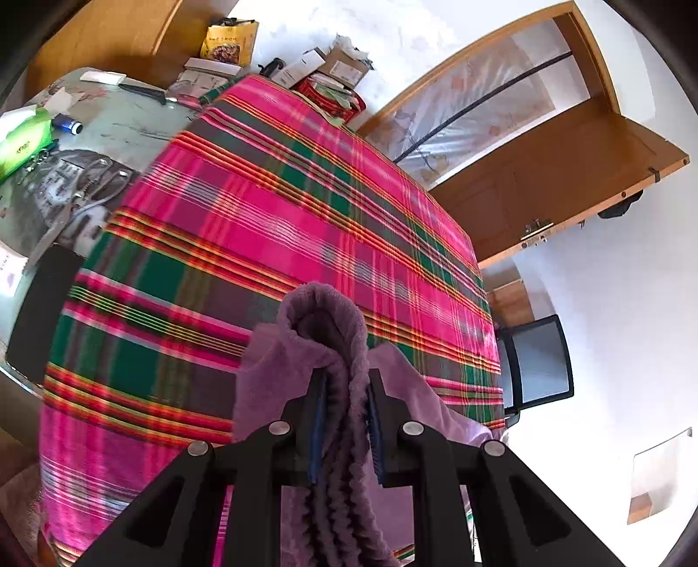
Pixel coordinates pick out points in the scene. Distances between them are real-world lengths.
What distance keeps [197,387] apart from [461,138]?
1993 millimetres

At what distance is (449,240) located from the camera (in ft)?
2.046

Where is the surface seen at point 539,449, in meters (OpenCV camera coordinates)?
(0.988, 0.735, 0.945)

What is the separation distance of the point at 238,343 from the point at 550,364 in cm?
138.4

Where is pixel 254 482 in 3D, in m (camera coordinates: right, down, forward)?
(-0.024, 0.046, 0.055)

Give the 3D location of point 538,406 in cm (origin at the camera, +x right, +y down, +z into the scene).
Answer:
(99.1, 51.6, 103.5)

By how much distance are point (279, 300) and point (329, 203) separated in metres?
0.172

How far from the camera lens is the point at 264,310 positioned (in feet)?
0.759

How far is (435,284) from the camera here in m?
0.472

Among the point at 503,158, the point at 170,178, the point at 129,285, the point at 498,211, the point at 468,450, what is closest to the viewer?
the point at 468,450

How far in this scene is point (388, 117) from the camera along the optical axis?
115.8 cm

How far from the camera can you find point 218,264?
215 mm

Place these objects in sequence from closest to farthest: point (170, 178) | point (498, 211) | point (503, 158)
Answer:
point (170, 178) → point (498, 211) → point (503, 158)

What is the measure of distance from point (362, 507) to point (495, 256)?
1206 millimetres

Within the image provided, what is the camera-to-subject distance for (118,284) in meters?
0.149

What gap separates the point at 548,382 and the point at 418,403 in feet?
3.850

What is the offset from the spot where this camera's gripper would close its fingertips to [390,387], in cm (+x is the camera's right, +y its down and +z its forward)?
(4.8, 5.4, 14.6)

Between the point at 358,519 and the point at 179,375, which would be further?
the point at 179,375

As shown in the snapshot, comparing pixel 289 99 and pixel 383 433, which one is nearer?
pixel 383 433

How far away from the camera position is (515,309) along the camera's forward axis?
1.279 m

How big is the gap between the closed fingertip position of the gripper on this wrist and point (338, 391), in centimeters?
1.6

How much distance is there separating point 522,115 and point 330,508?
2.142 m

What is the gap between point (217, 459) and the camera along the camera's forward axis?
6.5cm

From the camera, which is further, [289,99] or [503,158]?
[503,158]

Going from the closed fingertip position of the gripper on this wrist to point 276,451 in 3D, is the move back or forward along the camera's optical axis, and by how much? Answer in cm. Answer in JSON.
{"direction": "back", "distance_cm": 6.1}

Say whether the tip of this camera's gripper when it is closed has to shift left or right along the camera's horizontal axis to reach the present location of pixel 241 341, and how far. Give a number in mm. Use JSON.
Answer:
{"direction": "left", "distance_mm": 86}

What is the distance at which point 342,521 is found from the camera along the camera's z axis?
77mm
